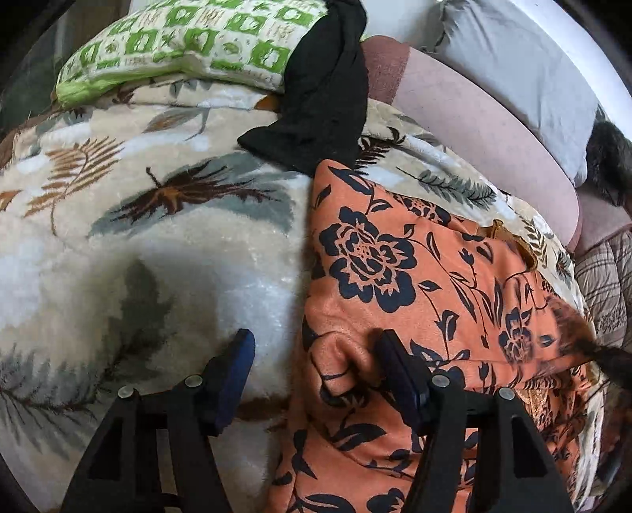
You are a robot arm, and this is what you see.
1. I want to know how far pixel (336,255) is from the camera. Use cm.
Approximately 13.4 cm
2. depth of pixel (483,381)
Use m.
Approximately 0.112 m
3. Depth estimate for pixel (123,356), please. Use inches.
Approximately 2.9 in
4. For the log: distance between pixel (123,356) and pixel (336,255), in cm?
Approximately 11.9 cm
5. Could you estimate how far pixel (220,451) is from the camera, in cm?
Approximately 8.0 cm
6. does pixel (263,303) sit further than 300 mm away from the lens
No
